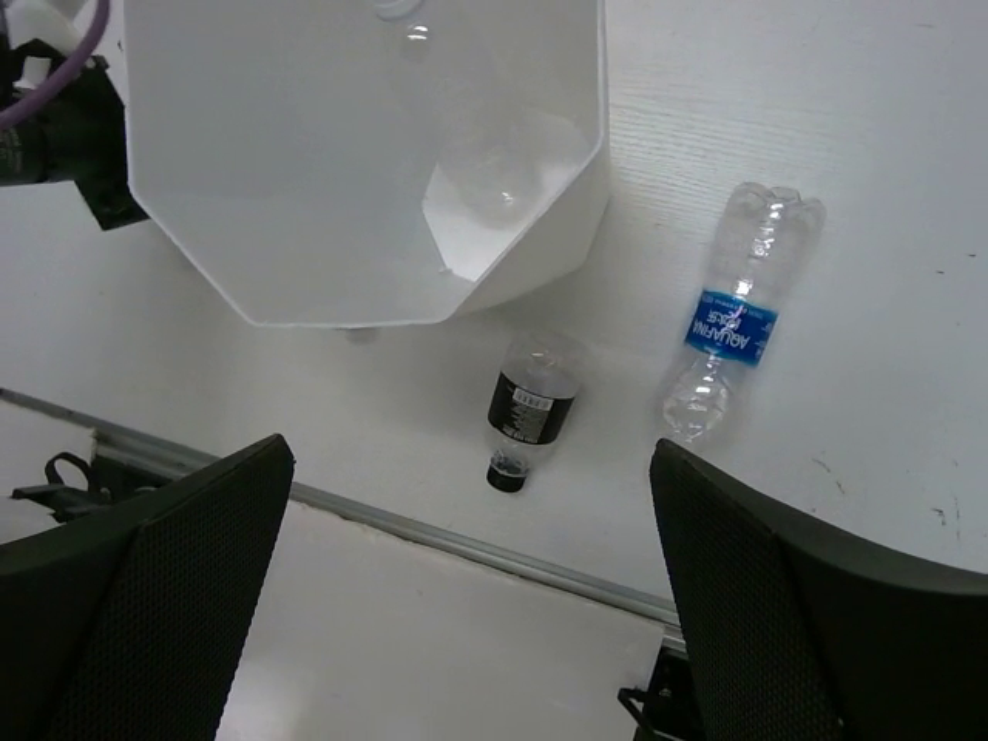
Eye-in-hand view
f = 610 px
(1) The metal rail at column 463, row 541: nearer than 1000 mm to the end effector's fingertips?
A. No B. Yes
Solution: B.
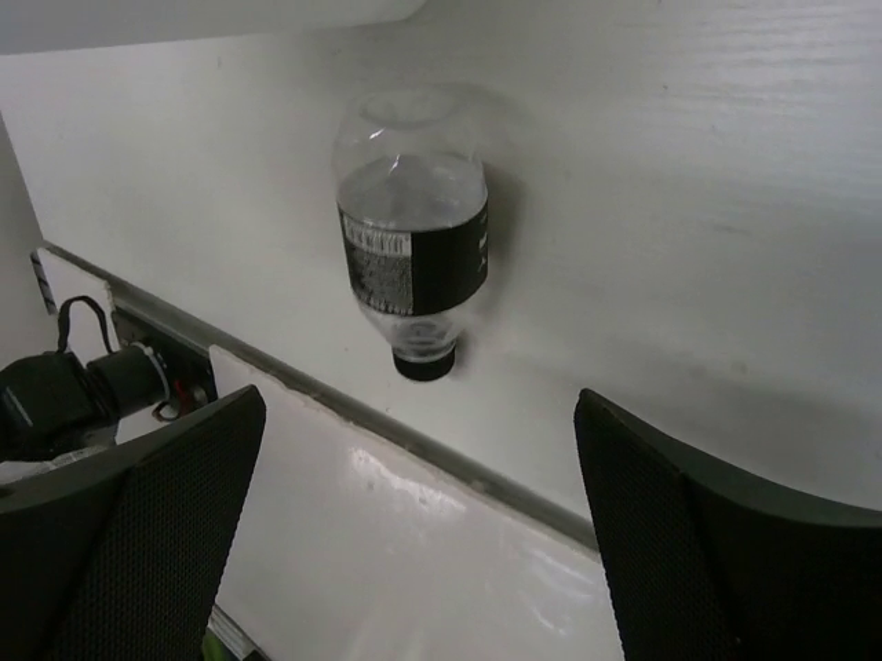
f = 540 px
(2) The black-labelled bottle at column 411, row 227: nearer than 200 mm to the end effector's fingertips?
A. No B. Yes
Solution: B.
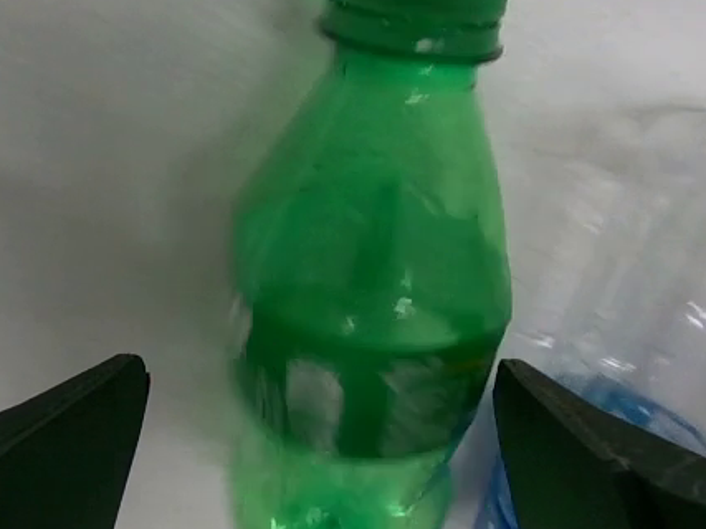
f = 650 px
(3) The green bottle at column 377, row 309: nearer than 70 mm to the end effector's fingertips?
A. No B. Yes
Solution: B.
